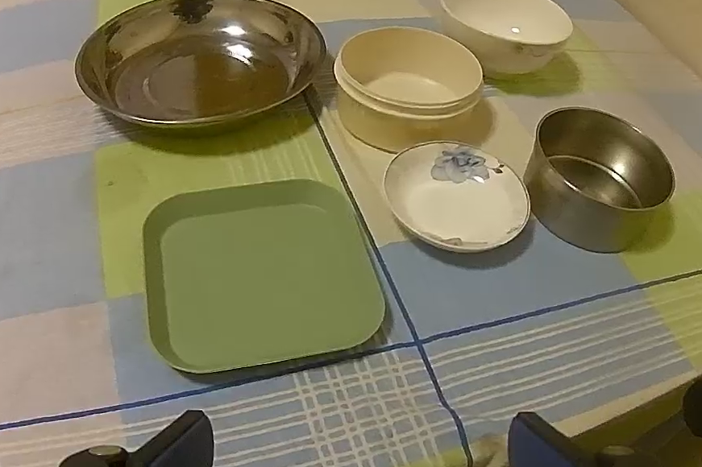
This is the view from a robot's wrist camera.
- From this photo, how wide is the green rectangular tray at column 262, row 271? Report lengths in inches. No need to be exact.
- 6 in
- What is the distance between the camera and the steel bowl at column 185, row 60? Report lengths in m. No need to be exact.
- 0.51 m
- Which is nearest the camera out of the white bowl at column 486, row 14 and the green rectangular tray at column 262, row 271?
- the green rectangular tray
